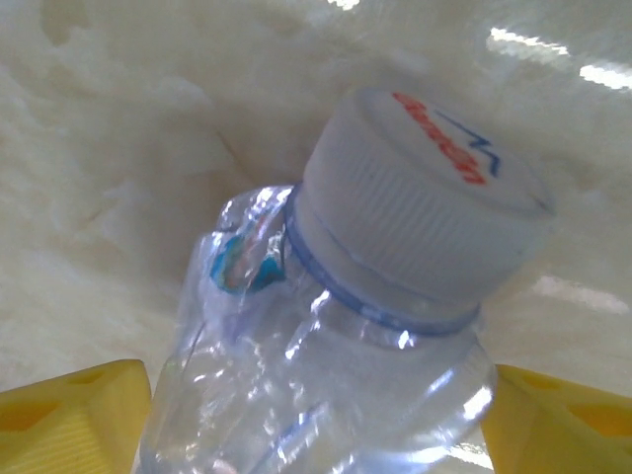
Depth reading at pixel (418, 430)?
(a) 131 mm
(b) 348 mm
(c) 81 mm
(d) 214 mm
(c)
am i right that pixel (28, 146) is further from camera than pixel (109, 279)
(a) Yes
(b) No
(b)
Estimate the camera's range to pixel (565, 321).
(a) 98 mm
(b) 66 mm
(a)
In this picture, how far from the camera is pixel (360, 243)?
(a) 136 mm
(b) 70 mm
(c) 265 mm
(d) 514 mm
(b)
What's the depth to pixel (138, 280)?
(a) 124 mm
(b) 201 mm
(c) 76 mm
(a)
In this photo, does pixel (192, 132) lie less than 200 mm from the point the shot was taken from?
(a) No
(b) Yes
(b)
